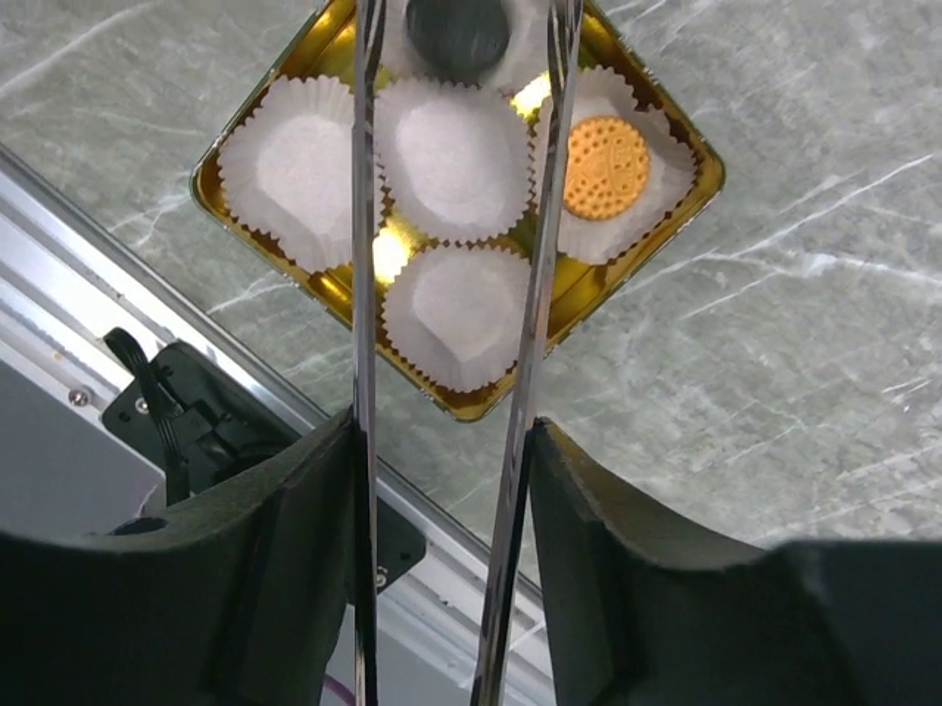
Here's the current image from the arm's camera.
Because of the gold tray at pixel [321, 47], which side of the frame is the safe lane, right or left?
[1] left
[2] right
[2] right
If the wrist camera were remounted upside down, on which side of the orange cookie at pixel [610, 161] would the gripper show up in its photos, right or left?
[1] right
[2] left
[1] right
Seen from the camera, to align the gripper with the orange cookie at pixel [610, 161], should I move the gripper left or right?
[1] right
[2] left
[1] right
